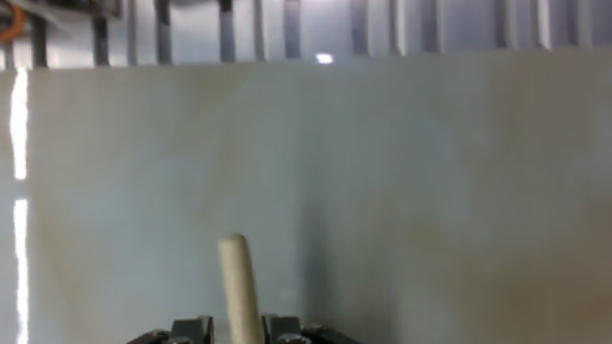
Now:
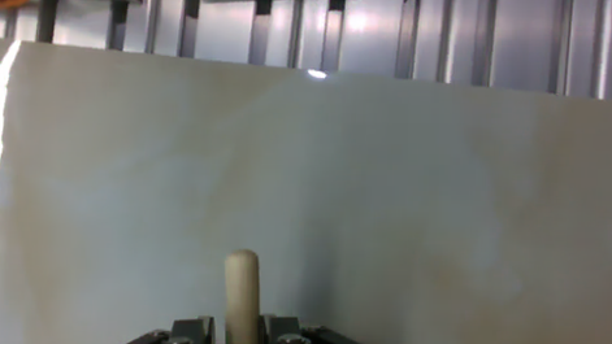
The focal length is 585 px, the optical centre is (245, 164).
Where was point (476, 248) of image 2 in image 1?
[445, 194]
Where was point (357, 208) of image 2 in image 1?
[334, 173]
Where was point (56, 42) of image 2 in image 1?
[50, 64]
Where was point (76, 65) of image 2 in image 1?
[70, 82]
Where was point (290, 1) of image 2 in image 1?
out of view
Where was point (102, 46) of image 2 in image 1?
[90, 62]
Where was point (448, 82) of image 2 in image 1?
[403, 50]
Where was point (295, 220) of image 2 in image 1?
[280, 191]
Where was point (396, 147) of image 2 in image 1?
[362, 114]
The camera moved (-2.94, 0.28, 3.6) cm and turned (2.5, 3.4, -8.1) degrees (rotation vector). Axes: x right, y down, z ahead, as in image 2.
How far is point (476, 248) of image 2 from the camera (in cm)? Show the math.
In image 1: (445, 194)
Lens distortion: small
Corrected for the turn = (445, 194) rotated by (-2.5, -3.4, 8.1) degrees = (400, 244)
Shift in x = 400 - 476 = -76 px
Pixels from centre = 400 - 245 = 155 px
Depth = (focal length × move right - pixels from centre × move ahead) / shift = (585 × (-2.94) - 155 × 3.6) / (-76) = (-1719.9 - 558) / (-76) = -2277.9 / (-76) = 30.0 cm
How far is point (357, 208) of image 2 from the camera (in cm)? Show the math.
In image 1: (334, 173)
Lens distortion: small
Corrected for the turn = (334, 173) rotated by (-2.5, -3.4, 8.1) degrees = (295, 208)
Shift in x = 295 - 357 = -62 px
Pixels from centre = 295 - 245 = 50 px
Depth = (focal length × move right - pixels from centre × move ahead) / shift = (585 × (-2.94) - 50 × 3.6) / (-62) = (-1719.9 - 180) / (-62) = -1899.9 / (-62) = 30.6 cm
